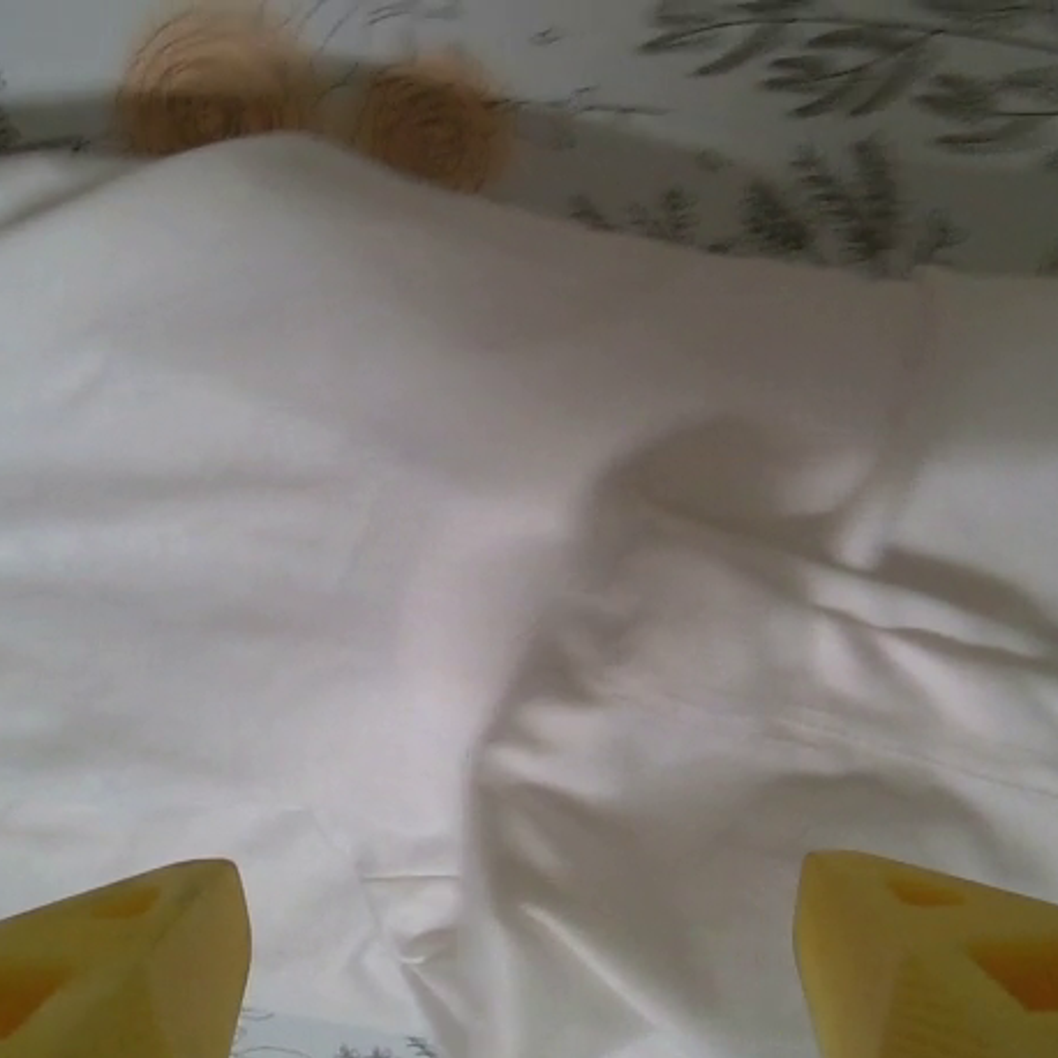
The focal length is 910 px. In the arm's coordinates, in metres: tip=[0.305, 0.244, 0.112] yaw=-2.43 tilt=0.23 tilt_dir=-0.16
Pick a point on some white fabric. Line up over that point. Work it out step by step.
White fabric: pixel (236, 490)
Where the gripper would land: (559, 732)
Offset right in the image: about -0.058 m
Offset up in the image: about 0.030 m
Image right, in the arm's axes = (cos(yaw), sin(yaw)) = (cos(-2.43), sin(-2.43)) = (-0.757, -0.653)
Image up, in the arm's axes = (-sin(yaw), cos(yaw)) = (0.653, -0.757)
Move = offset right * image right + offset up * image up = -0.058 * (-0.757, -0.653) + 0.030 * (0.653, -0.757) = (0.063, 0.015) m
New position = tip + move = (0.305, 0.244) + (0.063, 0.015) = (0.368, 0.259) m
Length of the move = sqrt(0.063^2 + 0.015^2) = 0.065 m
Lined up to begin with (within 0.02 m)? 0.065 >= 0.02, so no
